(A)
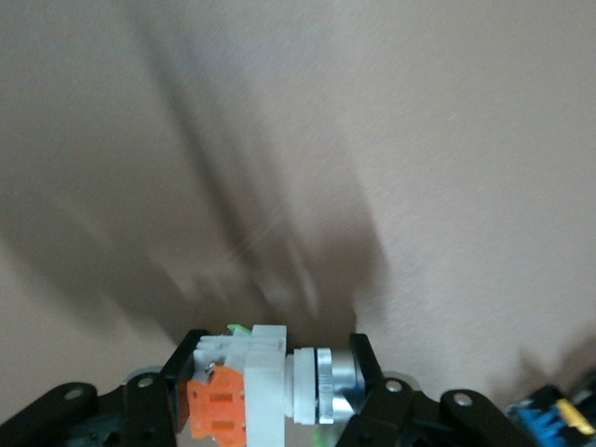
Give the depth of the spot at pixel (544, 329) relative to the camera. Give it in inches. It's 6.1 inches away.
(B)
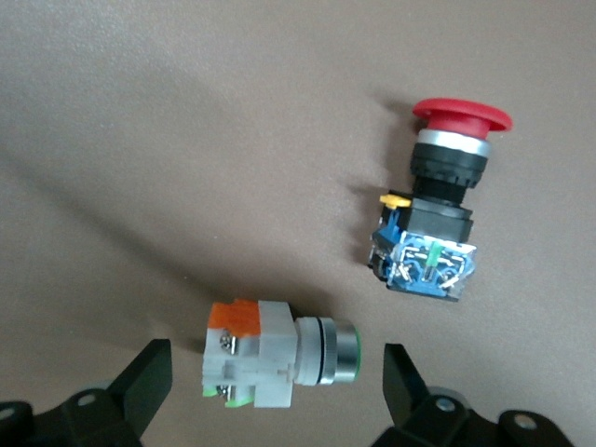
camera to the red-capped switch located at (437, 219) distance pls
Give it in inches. Roughly 5.5 inches from the viewpoint.
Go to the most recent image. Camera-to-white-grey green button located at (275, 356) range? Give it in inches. Close to 5.2 inches.
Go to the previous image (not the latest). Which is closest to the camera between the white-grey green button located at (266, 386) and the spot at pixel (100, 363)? The white-grey green button located at (266, 386) is closest.
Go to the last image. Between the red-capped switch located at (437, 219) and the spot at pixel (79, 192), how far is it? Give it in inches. I get 5.7 inches.
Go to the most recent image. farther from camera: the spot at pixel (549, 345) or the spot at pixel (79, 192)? The spot at pixel (549, 345) is deeper.
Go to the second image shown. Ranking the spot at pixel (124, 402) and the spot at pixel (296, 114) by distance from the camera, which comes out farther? Probably the spot at pixel (296, 114).
